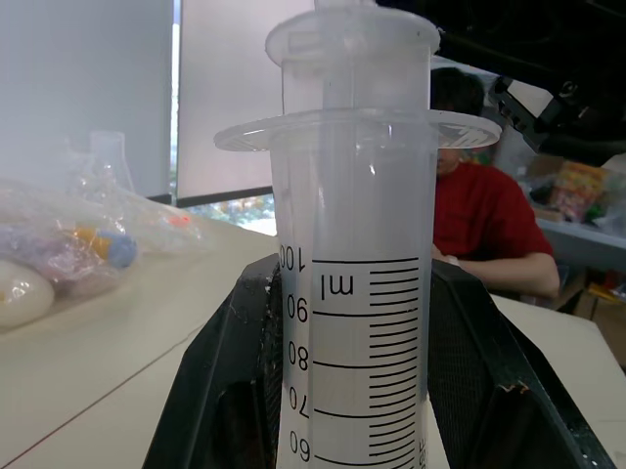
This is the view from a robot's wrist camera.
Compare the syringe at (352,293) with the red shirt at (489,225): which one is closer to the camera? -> the syringe
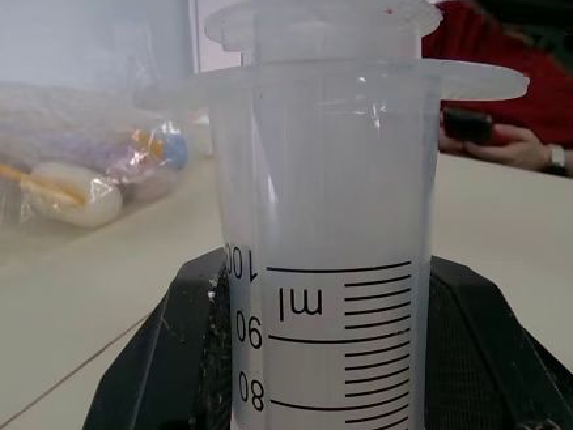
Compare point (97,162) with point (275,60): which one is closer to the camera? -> point (275,60)
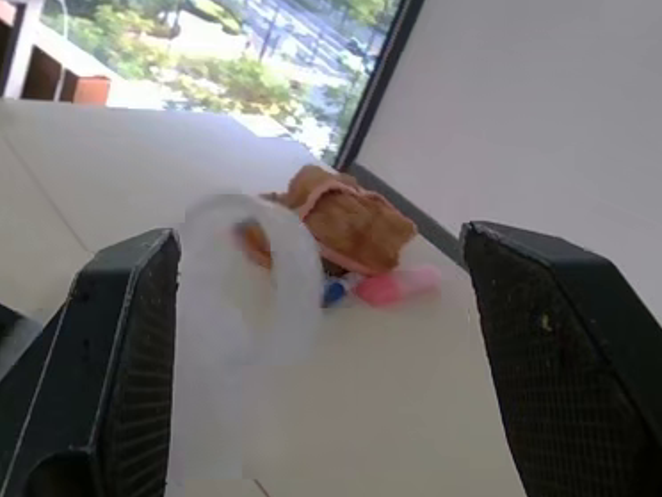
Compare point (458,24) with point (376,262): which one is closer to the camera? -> point (376,262)
